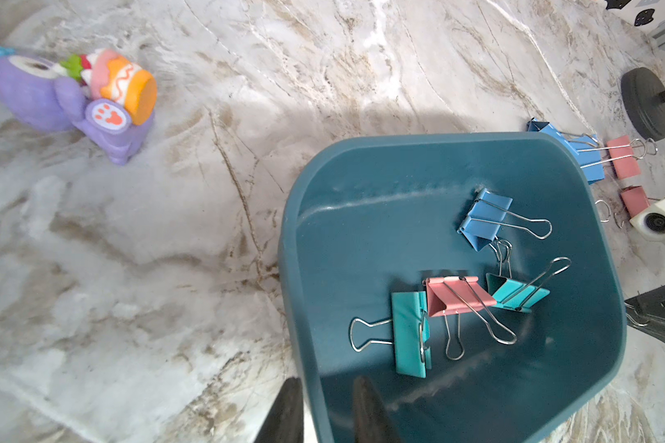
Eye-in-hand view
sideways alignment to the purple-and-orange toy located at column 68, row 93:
10.9 cm to the left
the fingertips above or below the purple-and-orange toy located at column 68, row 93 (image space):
below
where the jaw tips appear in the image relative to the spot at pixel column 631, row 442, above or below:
above
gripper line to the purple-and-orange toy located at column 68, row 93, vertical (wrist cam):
8.4 cm up
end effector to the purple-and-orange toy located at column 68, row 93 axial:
6.5 cm
